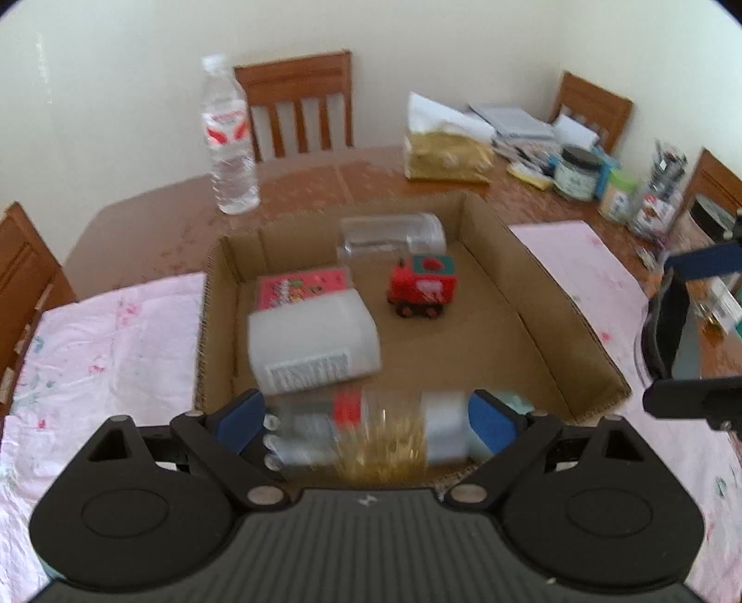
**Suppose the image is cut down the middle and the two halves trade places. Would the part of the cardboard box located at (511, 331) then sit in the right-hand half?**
No.

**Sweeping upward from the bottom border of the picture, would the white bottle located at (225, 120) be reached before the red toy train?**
No.

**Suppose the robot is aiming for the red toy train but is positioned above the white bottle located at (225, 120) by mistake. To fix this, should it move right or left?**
Right.

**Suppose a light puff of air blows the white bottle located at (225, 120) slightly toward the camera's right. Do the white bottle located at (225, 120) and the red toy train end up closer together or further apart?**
Closer together.

